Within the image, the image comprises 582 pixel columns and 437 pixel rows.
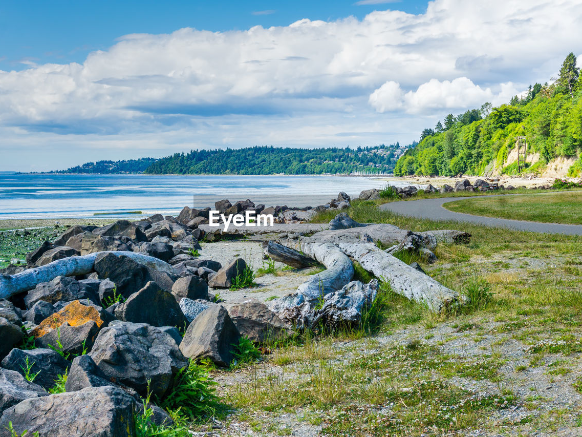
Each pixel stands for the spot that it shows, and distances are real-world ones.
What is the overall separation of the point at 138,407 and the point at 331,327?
12.4ft

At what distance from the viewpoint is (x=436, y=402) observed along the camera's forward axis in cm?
428

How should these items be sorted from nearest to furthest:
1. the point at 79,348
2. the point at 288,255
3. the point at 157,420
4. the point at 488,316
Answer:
1. the point at 157,420
2. the point at 79,348
3. the point at 488,316
4. the point at 288,255

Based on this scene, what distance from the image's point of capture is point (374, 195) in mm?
36333

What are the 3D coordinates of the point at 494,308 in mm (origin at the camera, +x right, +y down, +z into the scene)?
(3119, 1384, 6983)

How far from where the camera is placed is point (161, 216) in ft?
81.9

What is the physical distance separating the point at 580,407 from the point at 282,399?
8.82 feet

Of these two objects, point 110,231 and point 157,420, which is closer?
point 157,420

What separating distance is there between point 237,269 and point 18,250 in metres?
12.7

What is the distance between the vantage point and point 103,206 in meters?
44.9

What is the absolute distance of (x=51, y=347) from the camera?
17.5ft

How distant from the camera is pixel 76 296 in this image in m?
7.58

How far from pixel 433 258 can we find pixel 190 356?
8.05 metres

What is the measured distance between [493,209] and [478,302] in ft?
62.4

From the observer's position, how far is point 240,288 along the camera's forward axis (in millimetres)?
10470

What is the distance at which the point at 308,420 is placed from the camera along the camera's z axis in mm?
4156

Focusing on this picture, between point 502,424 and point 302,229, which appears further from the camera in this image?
point 302,229

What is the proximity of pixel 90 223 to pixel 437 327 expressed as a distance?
2741 cm

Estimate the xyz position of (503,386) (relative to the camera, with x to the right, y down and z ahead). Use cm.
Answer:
(208, 164, 444)

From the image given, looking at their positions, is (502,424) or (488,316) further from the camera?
(488,316)

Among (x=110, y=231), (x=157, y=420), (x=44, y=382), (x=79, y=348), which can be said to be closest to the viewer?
(x=157, y=420)

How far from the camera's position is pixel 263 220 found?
84.6 feet

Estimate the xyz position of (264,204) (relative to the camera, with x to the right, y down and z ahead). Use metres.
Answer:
(-2.41, -1.32, 41.94)
